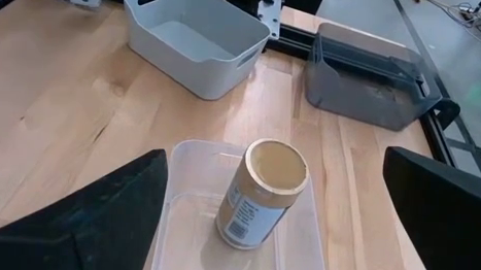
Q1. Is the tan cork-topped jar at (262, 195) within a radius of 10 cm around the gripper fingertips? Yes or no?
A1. No.

